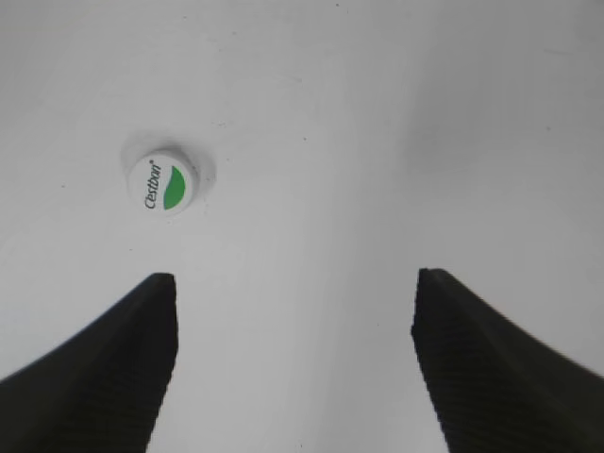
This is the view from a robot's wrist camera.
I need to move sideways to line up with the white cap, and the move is 6.1 centimeters to the left.
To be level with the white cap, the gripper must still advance 10.3 centimeters.
